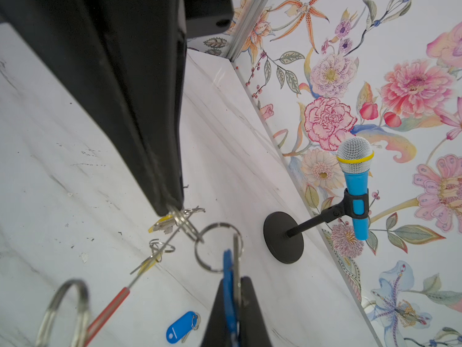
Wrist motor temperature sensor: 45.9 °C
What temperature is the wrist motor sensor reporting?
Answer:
45.9 °C
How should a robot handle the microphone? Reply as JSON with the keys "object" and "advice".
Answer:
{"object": "microphone", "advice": "Grip it gently around the body, avoid squeezing the mesh head, and steady the stand so it doesn't tip over."}
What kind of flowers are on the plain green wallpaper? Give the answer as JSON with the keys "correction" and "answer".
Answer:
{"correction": "The wallpaper isn't plain green; it has a white background with a colourful floral pattern.", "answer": "It shows large pink and red blooms among others, with leaves and stems."}
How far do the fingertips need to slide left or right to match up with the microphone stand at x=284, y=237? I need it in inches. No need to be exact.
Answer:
Right by 5 inches
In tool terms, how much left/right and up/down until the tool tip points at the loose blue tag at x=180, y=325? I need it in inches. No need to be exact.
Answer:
Left by 3 inches; down by 10 inches
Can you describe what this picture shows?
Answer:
A close-up view past a dark gripper shows metal rings and tags hanging near it, with a microphone on a black stand and a small blue tag on a pale marble-look surface, beside a floral-patterned wall.
